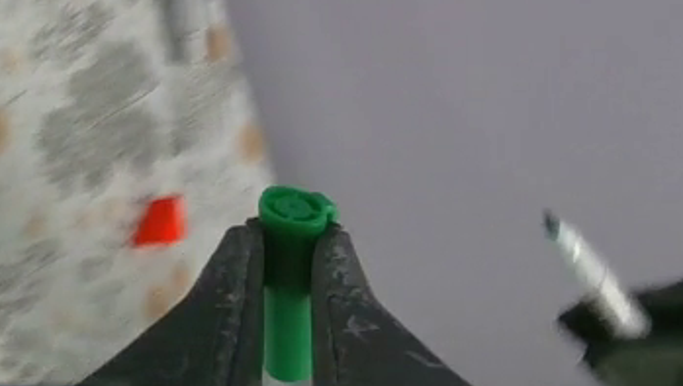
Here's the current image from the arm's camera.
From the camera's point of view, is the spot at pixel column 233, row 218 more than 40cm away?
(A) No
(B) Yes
B
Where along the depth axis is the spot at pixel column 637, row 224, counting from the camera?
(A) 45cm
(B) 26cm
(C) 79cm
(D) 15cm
C
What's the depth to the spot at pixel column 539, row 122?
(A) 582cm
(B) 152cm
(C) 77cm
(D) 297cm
C
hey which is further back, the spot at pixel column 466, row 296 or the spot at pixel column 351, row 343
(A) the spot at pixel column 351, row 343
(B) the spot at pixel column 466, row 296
B
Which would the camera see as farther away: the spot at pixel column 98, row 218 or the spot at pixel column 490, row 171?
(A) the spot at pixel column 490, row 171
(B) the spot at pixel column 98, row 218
A
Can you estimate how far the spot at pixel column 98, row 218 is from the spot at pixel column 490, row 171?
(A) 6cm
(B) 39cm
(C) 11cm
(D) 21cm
B
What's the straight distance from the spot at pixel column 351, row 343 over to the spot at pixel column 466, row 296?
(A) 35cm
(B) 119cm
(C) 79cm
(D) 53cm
C
